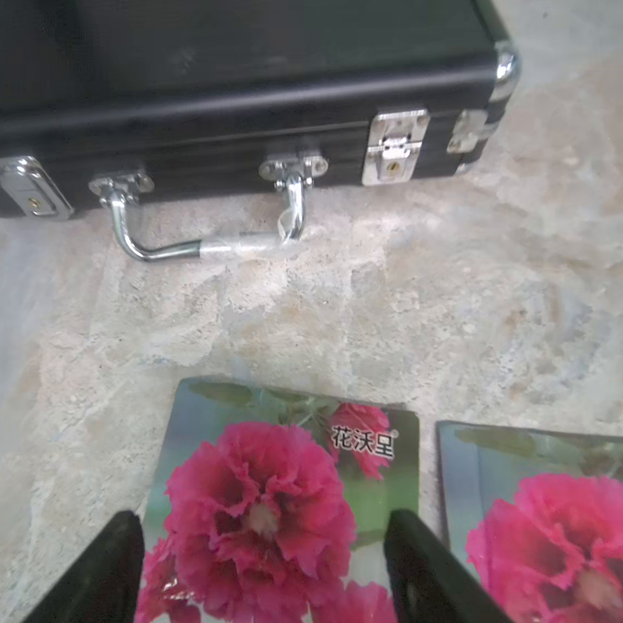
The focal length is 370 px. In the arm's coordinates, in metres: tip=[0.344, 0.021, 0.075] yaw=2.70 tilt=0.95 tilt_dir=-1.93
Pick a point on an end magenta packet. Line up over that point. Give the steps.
End magenta packet: pixel (284, 479)
Spot straight below the gripper: (280, 522)
Error right in the picture ≈ 0.002 m
Error up in the picture ≈ 0.015 m
Picture right, in the arm's axes = (cos(yaw), sin(yaw)) = (cos(2.70), sin(2.70)) = (-0.904, 0.427)
Picture up, in the arm's axes = (-sin(yaw), cos(yaw)) = (-0.427, -0.904)
Move = error right × picture right + error up × picture up = 0.002 × (-0.904, 0.427) + 0.015 × (-0.427, -0.904) = (-0.008, -0.013) m
Goal = tip + move = (0.344, 0.021) + (-0.008, -0.013) = (0.336, 0.008) m
Distance to move = √((-0.008)² + (-0.013)²) = 0.015 m
Lined up before moving (within 0.02 m)? 0.015 < 0.02, so yes
